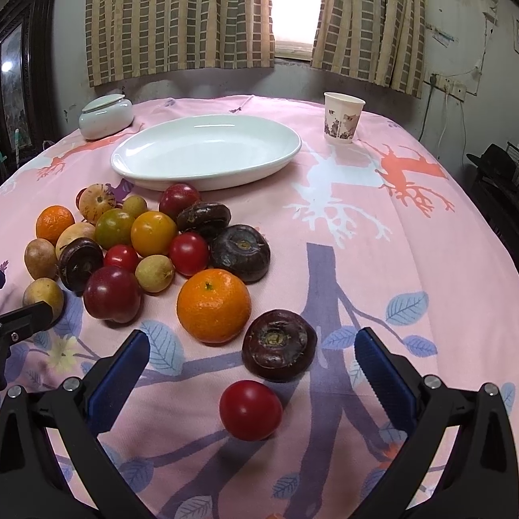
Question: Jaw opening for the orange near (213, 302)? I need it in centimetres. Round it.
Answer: 4

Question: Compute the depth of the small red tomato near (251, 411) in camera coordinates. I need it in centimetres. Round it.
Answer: 10

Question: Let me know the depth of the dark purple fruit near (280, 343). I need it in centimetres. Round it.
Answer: 13

